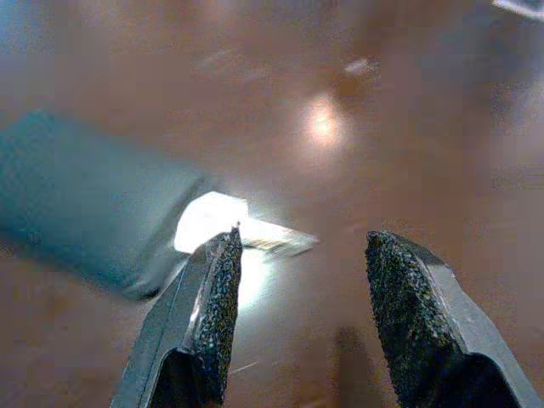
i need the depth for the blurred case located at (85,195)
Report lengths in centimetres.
I'd estimate 14.0 centimetres.

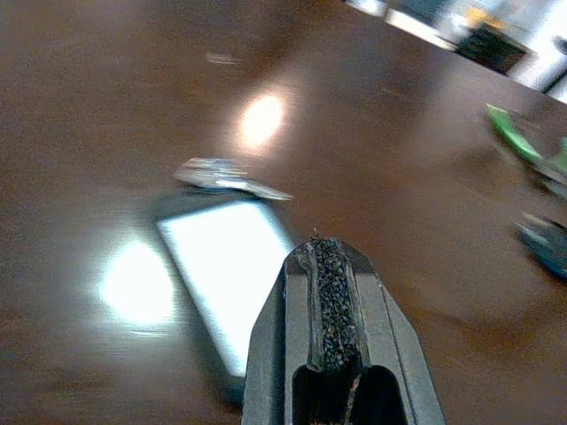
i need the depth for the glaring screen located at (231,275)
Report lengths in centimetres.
I'd estimate 16.4 centimetres.

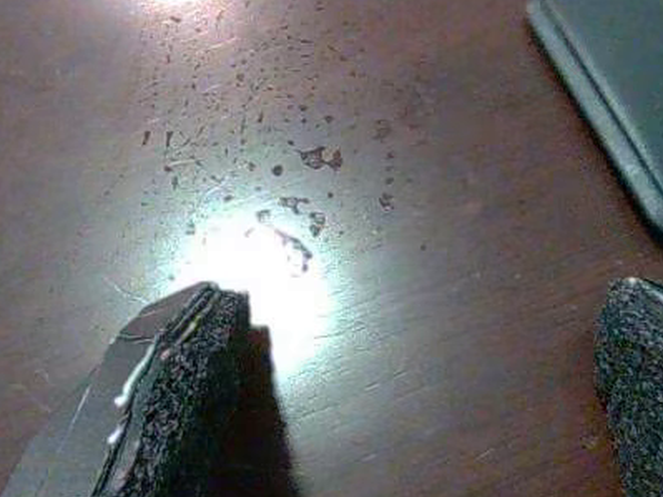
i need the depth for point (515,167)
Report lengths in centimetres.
I'd estimate 12.6 centimetres.

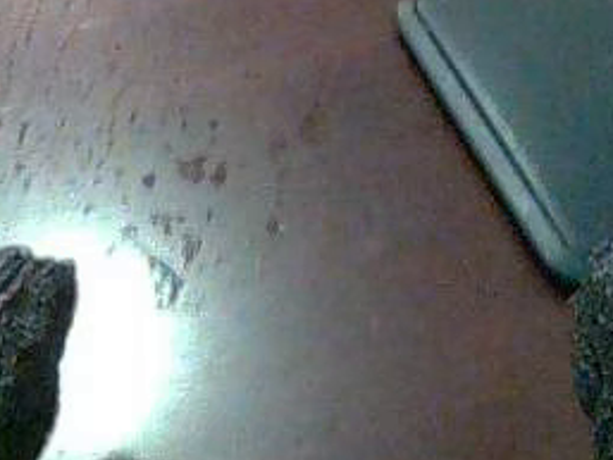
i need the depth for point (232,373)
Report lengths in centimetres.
I'd estimate 14.4 centimetres.

